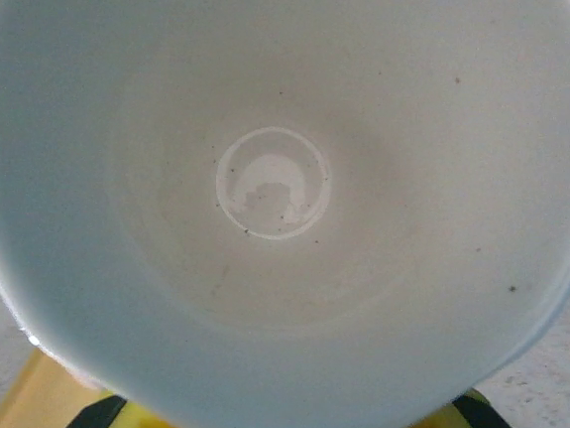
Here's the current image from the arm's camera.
[request] Give me the range from the camera to the spot at (268,153). Use centimetres. Just the number.
[reply] 15
[request] Estimate, in the real 3D scene, the distance from the spot at (294,175) to the spot at (492,80). Use centimetres. Just the number.
[reply] 9
[request] Depth of the spot at (465,69) from the viewer in centimetres? Just the number.
[reply] 7
[request] Pick the nearer of the spot at (494,138) and the spot at (294,175).
[reply] spot at (494,138)
